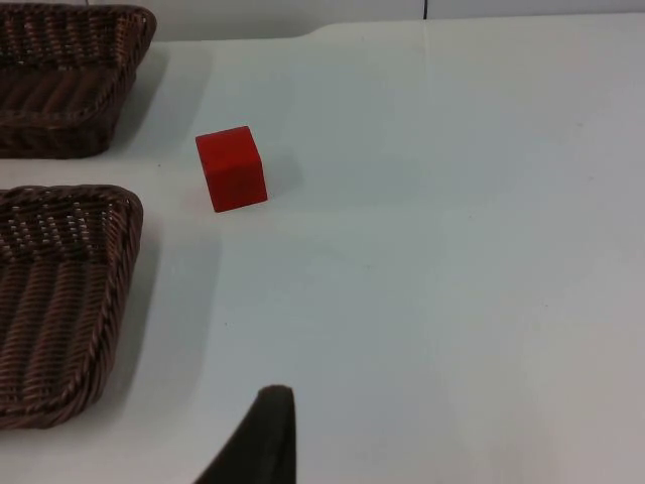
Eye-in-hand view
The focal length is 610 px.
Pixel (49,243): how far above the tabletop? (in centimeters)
~2.7 centimetres.

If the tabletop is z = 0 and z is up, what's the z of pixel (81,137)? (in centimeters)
~3.8 centimetres.

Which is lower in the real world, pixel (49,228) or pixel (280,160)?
Pixel (280,160).

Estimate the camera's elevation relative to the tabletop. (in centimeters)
~38.7 centimetres.

